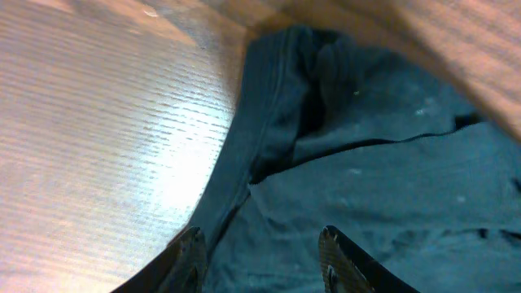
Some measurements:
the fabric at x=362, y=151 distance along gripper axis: 7.0 centimeters
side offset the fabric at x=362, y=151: right by 6.1 centimeters
